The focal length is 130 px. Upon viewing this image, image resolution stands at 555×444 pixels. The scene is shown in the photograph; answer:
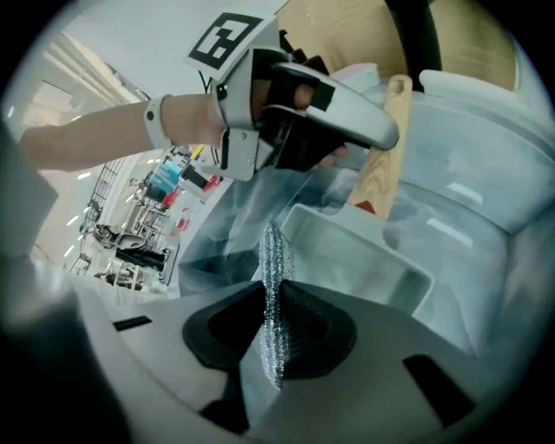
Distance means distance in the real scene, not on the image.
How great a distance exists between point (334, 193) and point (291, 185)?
88 mm

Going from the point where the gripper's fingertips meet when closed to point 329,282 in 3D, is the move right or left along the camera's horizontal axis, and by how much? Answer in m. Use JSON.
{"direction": "right", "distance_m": 0.073}

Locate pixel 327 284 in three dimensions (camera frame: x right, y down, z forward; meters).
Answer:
(0.063, 0.081, 0.145)

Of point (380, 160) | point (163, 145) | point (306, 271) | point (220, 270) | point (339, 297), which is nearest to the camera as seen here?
point (339, 297)

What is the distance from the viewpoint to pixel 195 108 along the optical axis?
3.61 inches

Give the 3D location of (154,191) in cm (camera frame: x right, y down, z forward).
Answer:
(-235.6, -52.6, 197.9)

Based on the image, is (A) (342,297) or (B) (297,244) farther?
(B) (297,244)

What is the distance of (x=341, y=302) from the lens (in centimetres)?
6.3

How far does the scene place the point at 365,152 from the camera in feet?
0.57

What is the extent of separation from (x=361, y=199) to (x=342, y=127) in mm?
64

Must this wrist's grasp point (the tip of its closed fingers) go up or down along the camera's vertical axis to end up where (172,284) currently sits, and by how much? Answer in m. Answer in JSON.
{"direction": "down", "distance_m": 0.055}

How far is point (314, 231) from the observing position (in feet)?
0.54

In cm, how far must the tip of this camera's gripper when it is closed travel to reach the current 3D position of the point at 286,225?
7.8

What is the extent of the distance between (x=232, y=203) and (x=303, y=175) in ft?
0.54

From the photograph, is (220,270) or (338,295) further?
(220,270)

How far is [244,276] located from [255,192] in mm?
165

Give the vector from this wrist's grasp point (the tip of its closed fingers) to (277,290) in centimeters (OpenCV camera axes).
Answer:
(0.8, 0.5, -0.8)

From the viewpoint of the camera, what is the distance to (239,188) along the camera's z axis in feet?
0.68

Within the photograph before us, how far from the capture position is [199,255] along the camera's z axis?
0.21 m

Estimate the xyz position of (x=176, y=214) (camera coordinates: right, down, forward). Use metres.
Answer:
(-0.821, -0.030, 0.929)

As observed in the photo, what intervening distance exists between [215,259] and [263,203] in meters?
0.14

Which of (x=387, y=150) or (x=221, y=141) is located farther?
(x=221, y=141)

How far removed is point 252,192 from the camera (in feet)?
0.73

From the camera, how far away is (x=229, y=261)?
25.3 centimetres

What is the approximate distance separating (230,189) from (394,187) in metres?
0.20

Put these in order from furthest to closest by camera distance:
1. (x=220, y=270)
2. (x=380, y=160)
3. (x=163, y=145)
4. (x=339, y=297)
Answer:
1. (x=220, y=270)
2. (x=163, y=145)
3. (x=380, y=160)
4. (x=339, y=297)

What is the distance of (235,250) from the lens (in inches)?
9.87
